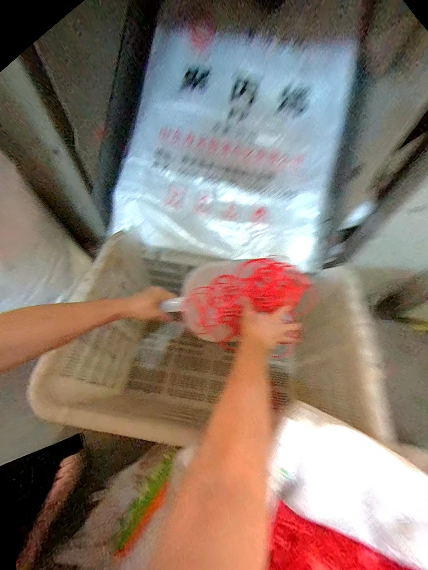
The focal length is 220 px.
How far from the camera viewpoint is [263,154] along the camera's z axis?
59.7cm

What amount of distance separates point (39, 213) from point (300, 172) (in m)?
0.727

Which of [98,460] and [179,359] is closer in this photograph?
[98,460]

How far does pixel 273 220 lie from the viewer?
1.946 ft

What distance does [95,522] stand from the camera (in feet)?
1.539

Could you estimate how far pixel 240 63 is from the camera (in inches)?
22.75

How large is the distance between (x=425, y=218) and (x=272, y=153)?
0.389 metres

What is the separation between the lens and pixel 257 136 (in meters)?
0.595

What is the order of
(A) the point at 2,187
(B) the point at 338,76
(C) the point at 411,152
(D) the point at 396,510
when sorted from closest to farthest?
1. (D) the point at 396,510
2. (C) the point at 411,152
3. (A) the point at 2,187
4. (B) the point at 338,76

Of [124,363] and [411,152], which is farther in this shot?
[124,363]

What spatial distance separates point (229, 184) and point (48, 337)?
0.542m

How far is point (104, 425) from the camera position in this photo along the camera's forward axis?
358 mm

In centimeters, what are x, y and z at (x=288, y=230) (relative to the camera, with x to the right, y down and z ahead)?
(20.3, -14.8, 58.8)

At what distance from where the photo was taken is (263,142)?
59.7 cm

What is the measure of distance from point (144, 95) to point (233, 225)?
0.399 m

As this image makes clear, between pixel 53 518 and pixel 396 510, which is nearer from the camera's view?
pixel 396 510

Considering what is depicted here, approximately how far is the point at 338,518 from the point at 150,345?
0.558 m

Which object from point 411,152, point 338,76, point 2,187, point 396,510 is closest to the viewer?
point 396,510

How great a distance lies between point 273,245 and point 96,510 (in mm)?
750

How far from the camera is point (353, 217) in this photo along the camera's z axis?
1.797 ft

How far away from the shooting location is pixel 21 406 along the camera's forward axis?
324 mm

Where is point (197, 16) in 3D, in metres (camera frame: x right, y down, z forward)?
(-0.041, -0.683, 0.547)

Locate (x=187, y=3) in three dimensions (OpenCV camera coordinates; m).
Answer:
(-0.062, -0.670, 0.512)
